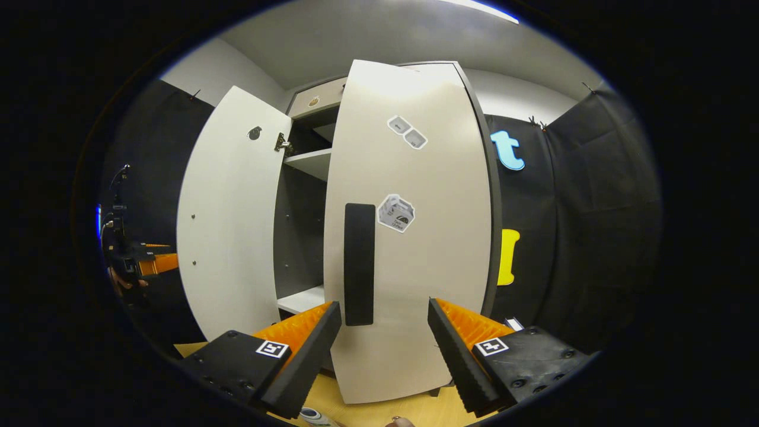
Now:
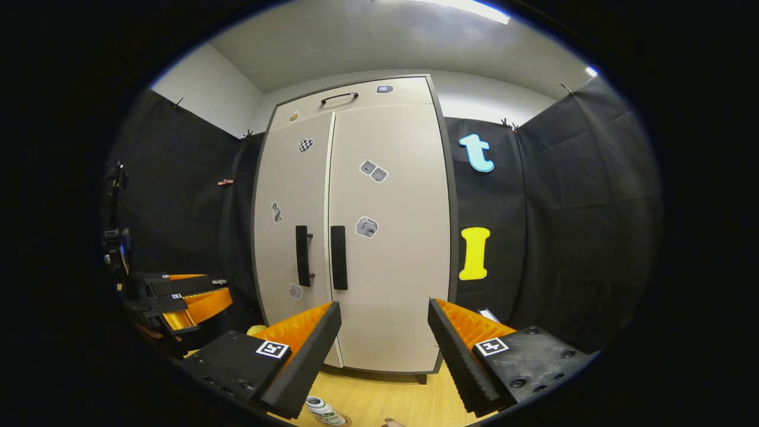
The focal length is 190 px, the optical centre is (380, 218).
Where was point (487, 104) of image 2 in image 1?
[513, 102]
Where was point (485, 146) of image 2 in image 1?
[514, 143]
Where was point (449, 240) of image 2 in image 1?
[490, 235]
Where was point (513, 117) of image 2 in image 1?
[540, 116]
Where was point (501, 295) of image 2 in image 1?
[527, 302]
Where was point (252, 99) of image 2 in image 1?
[272, 94]
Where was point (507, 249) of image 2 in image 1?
[536, 254]
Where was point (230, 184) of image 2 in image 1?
hidden
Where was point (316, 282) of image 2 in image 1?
[329, 282]
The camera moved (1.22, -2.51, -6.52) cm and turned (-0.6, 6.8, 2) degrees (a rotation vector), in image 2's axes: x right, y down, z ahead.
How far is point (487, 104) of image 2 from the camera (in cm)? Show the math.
Same point in image 1: (513, 102)
Lens distortion: too large to triangulate
Depth ≈ 113.0 cm
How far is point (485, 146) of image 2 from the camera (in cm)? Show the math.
Same point in image 1: (514, 143)
Lens distortion: too large to triangulate
Depth ≈ 96.1 cm
